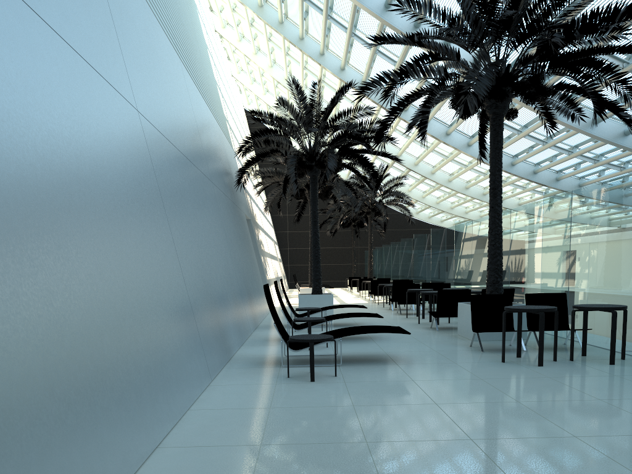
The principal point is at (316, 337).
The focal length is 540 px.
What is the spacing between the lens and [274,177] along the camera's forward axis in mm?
20062

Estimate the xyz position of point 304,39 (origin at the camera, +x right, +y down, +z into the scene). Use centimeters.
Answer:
(-44, -1136, 2057)

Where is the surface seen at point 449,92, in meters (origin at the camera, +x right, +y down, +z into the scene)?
(2.65, -4.87, 10.71)

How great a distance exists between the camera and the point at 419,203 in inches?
1436

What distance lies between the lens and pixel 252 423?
4.77 m

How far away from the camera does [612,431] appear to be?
435cm

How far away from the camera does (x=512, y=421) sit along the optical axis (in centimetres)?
468

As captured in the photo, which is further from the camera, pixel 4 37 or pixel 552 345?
pixel 552 345

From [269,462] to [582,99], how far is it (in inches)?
577

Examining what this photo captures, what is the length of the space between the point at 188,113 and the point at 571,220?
7.34 m

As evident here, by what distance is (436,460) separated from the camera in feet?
12.4

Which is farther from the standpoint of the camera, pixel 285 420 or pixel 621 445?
pixel 285 420

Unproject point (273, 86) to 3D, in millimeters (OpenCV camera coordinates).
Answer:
(-2328, -13626, 29206)

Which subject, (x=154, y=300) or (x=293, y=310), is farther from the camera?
(x=293, y=310)

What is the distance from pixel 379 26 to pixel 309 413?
48.9 feet

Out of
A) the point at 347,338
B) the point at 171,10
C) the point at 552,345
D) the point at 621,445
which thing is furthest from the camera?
the point at 171,10

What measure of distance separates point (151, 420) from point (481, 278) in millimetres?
12042

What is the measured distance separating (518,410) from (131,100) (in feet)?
17.3

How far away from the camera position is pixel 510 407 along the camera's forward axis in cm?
513

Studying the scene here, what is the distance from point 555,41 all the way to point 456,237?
768cm

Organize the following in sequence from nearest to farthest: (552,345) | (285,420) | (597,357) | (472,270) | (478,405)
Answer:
(285,420) → (478,405) → (597,357) → (552,345) → (472,270)

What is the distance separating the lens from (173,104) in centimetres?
882

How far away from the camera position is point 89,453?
10.0 feet
